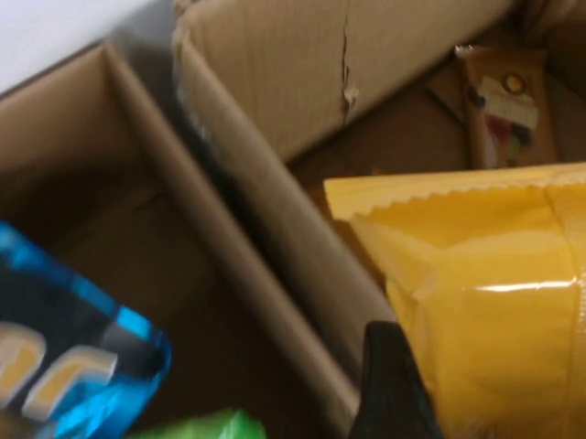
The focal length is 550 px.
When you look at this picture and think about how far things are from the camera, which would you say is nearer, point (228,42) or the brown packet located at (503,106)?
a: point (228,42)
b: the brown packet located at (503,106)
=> a
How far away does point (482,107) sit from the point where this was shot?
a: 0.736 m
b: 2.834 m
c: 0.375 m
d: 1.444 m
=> c
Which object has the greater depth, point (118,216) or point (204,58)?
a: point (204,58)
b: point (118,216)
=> b
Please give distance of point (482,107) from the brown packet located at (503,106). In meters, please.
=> 0.014 m.
